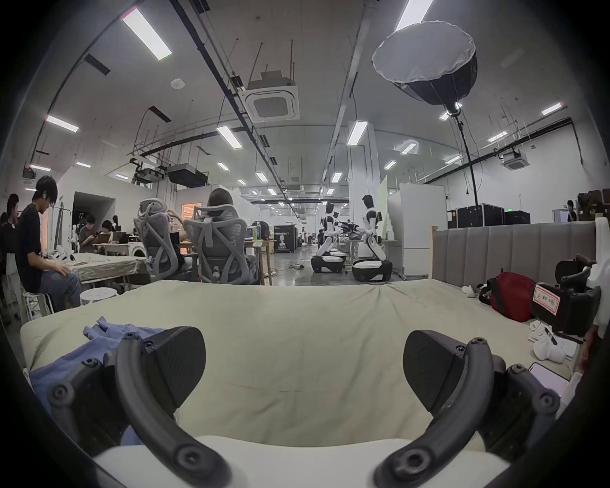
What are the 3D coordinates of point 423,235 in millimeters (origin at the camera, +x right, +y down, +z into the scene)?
(2176, -159, 2885)

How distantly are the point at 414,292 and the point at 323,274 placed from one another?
2.917 metres

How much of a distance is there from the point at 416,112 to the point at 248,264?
265.78 inches

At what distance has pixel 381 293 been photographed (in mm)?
901

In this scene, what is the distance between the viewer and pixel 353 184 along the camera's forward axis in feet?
19.729

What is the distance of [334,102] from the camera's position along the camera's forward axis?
169.53 inches

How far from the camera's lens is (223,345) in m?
0.420

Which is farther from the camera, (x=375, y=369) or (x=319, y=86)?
(x=319, y=86)

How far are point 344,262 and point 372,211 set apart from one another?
1607 millimetres

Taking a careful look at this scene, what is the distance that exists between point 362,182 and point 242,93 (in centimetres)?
478.0

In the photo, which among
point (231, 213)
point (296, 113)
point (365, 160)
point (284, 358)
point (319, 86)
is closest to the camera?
point (284, 358)

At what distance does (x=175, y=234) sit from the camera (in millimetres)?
1419

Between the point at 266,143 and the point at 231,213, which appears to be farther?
the point at 266,143

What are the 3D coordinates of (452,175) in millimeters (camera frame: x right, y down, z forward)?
(6217, -2920, 5639)

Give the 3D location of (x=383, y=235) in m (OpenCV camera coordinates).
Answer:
(1.593, -0.182, 3.476)

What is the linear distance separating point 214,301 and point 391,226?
3752 millimetres

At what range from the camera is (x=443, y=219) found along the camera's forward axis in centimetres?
280.6

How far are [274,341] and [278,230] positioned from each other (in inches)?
266.85

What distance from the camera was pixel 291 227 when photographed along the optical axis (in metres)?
7.036

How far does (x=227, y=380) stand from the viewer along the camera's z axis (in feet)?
0.937

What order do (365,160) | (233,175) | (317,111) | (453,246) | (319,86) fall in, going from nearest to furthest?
(453,246) → (319,86) → (317,111) → (365,160) → (233,175)

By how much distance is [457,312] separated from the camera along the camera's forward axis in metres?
0.526

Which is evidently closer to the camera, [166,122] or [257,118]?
[257,118]
